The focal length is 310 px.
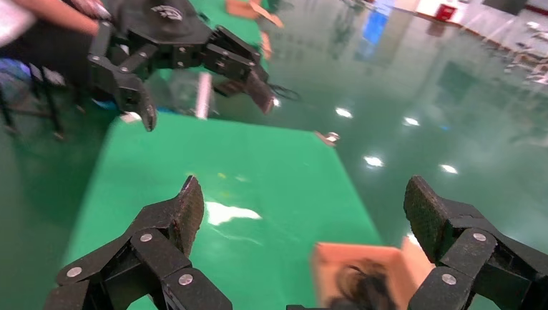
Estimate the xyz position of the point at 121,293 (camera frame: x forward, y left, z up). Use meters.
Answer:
(0.093, 0.046, -0.042)

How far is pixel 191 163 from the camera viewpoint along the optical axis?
76.3 centimetres

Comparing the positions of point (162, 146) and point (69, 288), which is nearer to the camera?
point (69, 288)

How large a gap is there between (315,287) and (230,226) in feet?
0.670

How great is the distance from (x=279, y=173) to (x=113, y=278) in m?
0.716

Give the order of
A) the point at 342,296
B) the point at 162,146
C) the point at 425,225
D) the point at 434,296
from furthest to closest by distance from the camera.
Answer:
1. the point at 162,146
2. the point at 342,296
3. the point at 425,225
4. the point at 434,296

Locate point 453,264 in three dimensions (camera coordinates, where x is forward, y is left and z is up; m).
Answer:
(0.083, -0.049, -0.030)

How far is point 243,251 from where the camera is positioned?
59.5 cm

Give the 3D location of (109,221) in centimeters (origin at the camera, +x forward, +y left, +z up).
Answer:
(59.4, 31.1, -12.6)

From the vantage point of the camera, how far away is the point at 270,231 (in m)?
0.650

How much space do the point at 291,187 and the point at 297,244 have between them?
17.3 centimetres

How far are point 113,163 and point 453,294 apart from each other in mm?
757

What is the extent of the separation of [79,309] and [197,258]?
0.524m

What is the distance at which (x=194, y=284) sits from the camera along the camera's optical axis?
7.8 centimetres

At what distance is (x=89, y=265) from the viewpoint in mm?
89

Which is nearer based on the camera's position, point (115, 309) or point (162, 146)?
point (115, 309)

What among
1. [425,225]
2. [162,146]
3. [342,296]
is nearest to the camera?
[425,225]

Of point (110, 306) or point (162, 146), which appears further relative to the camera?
point (162, 146)

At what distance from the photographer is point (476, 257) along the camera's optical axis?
0.085m

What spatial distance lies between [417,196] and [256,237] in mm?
529

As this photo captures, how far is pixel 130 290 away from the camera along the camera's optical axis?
0.095 meters

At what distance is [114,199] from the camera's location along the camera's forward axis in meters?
0.636

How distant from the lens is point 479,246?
0.296ft
